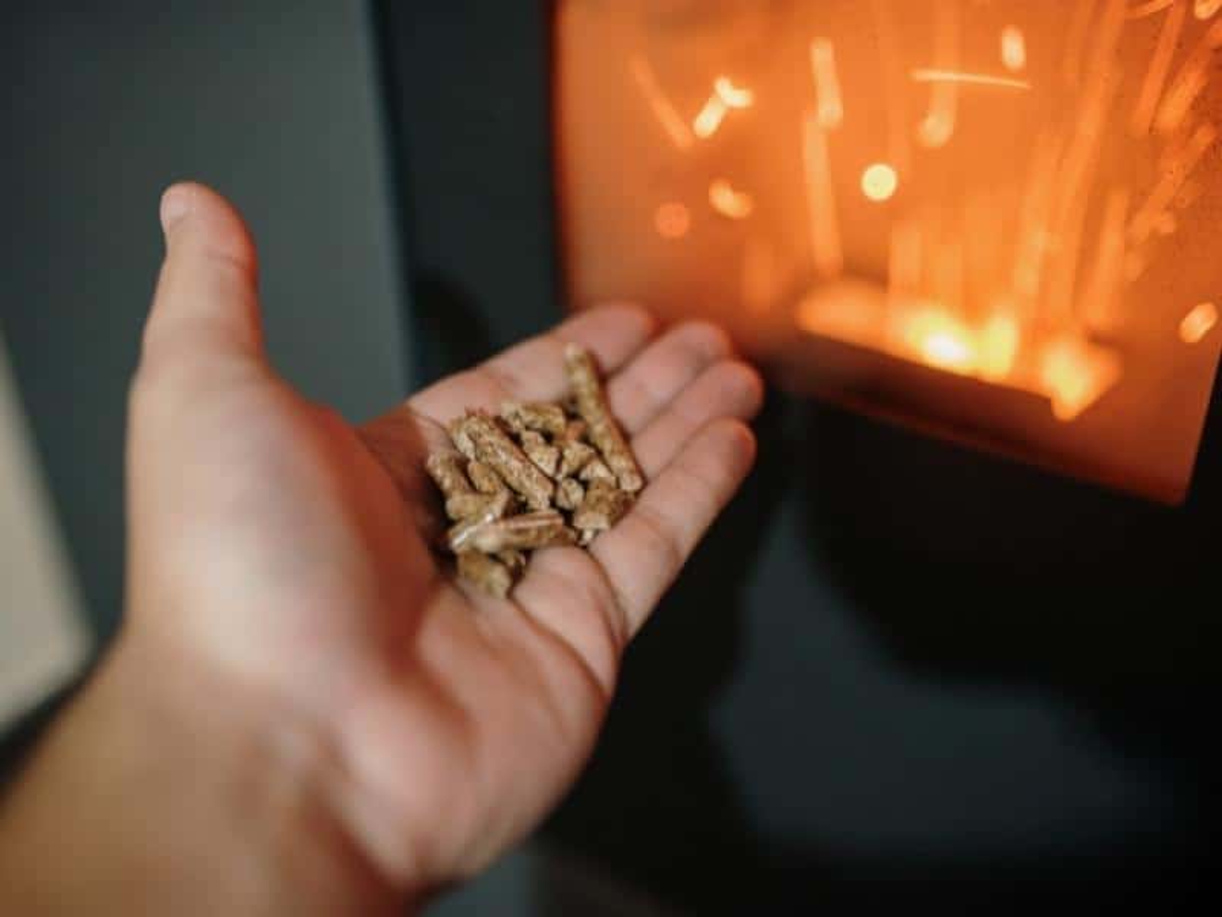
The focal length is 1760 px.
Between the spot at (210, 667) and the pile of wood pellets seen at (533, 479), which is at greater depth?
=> The pile of wood pellets seen at (533, 479) lies farther out.
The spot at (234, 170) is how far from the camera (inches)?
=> Depth: 15.7in.
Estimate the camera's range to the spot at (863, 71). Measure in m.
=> Somewhere near 0.357m.
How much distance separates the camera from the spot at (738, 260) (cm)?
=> I'd say 39.4cm.
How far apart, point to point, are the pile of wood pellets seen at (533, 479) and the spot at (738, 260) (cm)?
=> It's about 7.2cm.
